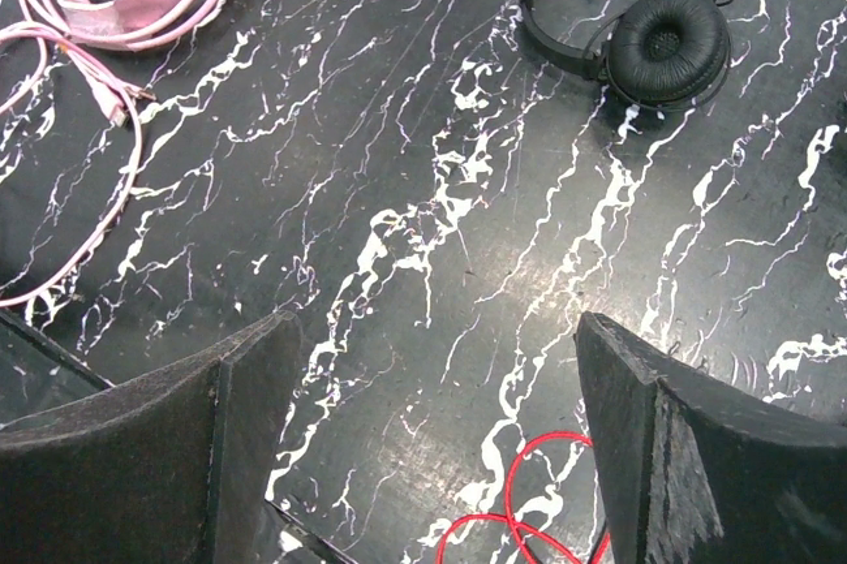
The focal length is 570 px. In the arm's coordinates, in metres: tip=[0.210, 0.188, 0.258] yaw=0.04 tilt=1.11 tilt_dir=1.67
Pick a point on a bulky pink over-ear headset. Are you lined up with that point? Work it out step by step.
Bulky pink over-ear headset: at (136, 22)
Where the gripper would land if lowered straight down: (493, 364)
Gap right in the picture ≈ -0.271 m
Gap up in the picture ≈ 0.265 m
Picture right, in the arm's axes = (cos(yaw), sin(yaw)) = (cos(0.04), sin(0.04)) = (0.999, 0.040)
Picture up, in the arm's axes = (-sin(yaw), cos(yaw)) = (-0.040, 0.999)
Move = gap right × picture right + gap up × picture up = -0.271 × (0.999, 0.040) + 0.265 × (-0.040, 0.999) = (-0.281, 0.254) m
Goal = tip + move = (0.210, 0.188) + (-0.281, 0.254) = (-0.071, 0.442) m
Distance to move = √((-0.281)² + 0.254²) = 0.379 m
Lined up (within 0.02 m)? 0.379 ≥ 0.02, so no
